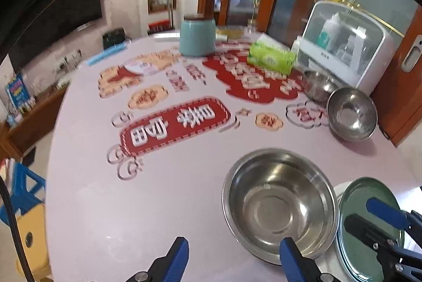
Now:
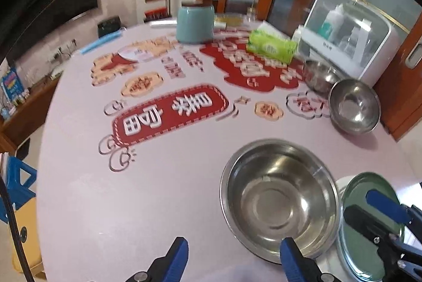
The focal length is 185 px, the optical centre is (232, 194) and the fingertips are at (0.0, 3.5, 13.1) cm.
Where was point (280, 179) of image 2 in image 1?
[280, 186]
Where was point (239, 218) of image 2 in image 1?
[241, 223]
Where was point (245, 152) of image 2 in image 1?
[246, 161]
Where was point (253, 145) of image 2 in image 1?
[253, 154]
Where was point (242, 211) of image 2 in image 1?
[244, 217]
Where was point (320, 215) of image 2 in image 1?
[319, 218]
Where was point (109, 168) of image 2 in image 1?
[117, 176]
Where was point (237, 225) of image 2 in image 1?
[239, 230]
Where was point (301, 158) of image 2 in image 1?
[298, 165]
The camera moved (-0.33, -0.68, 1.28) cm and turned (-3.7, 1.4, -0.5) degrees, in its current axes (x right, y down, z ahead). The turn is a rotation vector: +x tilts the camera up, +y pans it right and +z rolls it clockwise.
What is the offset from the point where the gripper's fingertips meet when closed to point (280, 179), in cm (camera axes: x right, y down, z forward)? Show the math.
Same point in image 1: (280, 186)
Lens distortion: small
Without the rotation = (280, 186) rotated by (3.7, -1.4, 0.5) degrees = (276, 174)
Shift in y = 174 - 179 = -5 px, too small to triangulate
Depth: about 24.9 cm
Right of the camera: about 6.8 cm
Down from the camera: about -2.1 cm
Offset = (right, down, depth) - fingertips = (6.8, -2.1, 24.9) - (0.0, 3.5, 13.1) = (6.8, -5.6, 11.8) cm
Would the fingertips close on that exact spot? no
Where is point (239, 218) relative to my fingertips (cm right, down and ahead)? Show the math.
Same point in image 1: (241, 223)
Lens distortion: small
Without the rotation = (241, 223) rotated by (3.7, -1.4, 0.5) degrees = (236, 211)
Shift in y = 211 - 218 = -7 px, too small to triangulate
Depth: about 21.5 cm
Right of the camera = (x - centre x) * depth / focal length = (239 - 232) * 21.5 / 185 = 0.8 cm
Down from the camera = (y - centre y) * depth / focal length = (218 - 194) * 21.5 / 185 = 2.8 cm
Offset = (right, down, depth) - fingertips = (0.8, 2.8, 21.5) - (0.0, 3.5, 13.1) = (0.8, -0.7, 8.4) cm
Would the fingertips close on that exact spot? no
